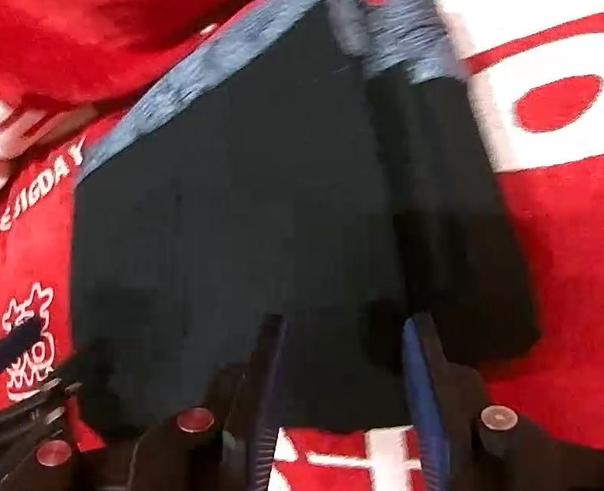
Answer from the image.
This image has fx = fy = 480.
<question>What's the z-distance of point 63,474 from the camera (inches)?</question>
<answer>2.7 in.</answer>
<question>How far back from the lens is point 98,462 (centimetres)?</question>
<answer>7.7 cm.</answer>
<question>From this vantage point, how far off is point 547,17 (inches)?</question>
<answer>7.3 in.</answer>
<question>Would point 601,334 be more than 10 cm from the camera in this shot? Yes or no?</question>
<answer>Yes.</answer>
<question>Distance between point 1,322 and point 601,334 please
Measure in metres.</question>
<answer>0.662 m.</answer>
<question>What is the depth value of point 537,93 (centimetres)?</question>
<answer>18.9 cm.</answer>
